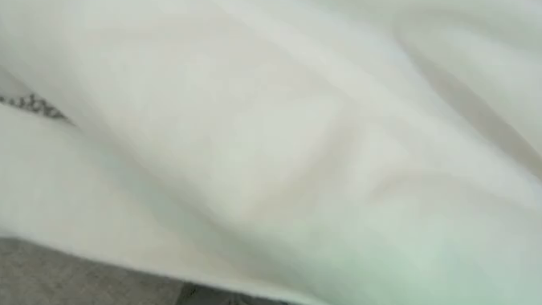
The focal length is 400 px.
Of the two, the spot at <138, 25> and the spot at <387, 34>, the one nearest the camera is the spot at <138, 25>.
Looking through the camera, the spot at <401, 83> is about 0.11 metres away.
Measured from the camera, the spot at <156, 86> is 0.08 metres away.
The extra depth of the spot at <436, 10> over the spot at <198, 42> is 0.03 metres.
